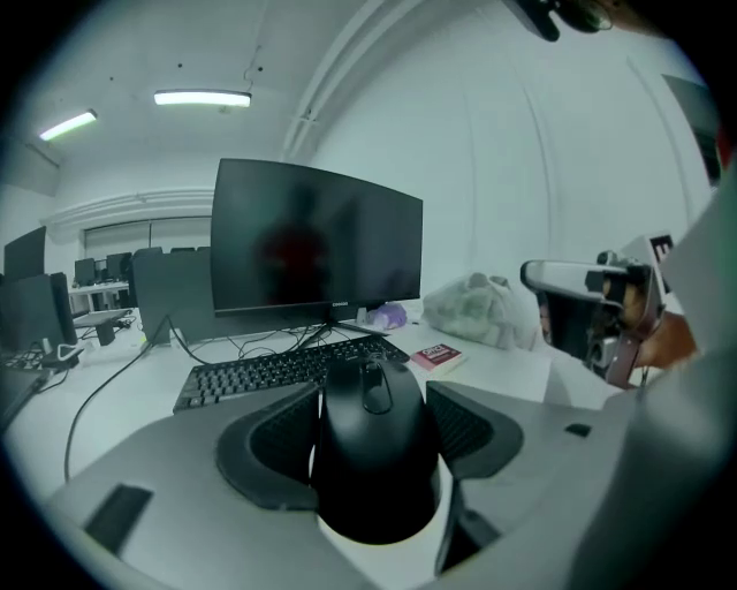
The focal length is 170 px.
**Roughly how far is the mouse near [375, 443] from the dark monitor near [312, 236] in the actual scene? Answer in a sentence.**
My estimate is 42.5 cm.

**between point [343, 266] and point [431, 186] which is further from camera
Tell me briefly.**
Looks like point [431, 186].

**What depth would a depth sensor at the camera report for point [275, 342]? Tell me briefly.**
Close to 42.6 cm.

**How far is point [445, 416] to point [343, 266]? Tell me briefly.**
42.3 cm

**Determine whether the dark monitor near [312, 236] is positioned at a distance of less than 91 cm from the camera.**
yes

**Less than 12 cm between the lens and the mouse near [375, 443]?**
yes

